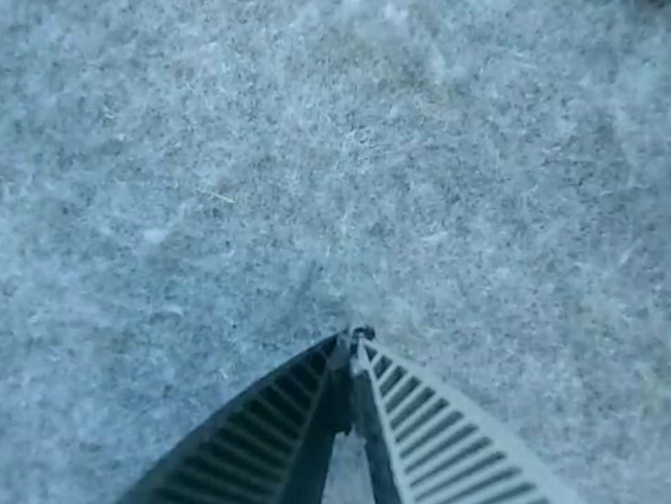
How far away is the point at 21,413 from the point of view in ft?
0.46

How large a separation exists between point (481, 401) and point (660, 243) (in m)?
0.05

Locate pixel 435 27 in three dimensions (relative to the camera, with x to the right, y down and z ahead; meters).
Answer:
(0.022, -0.049, 0.136)

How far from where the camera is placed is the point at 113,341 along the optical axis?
0.14m

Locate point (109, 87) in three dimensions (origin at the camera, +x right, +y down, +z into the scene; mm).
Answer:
(-50, -36, 144)

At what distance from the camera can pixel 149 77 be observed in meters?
0.14

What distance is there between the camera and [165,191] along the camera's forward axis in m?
0.14

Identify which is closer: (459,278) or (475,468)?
(475,468)

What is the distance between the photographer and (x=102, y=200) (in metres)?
0.14

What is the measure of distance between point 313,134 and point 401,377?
0.06 meters

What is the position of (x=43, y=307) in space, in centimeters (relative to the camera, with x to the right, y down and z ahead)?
(-6.3, 1.2, 14.1)

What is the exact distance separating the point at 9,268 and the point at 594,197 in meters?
0.13

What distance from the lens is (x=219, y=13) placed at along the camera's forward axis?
143mm

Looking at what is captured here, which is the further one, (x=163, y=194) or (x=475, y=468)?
(x=163, y=194)

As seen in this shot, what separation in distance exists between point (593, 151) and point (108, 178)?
4.11 inches

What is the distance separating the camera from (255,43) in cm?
14.1

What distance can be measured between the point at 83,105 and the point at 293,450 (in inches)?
3.67

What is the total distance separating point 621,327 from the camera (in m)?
0.12

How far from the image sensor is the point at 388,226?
0.13 m
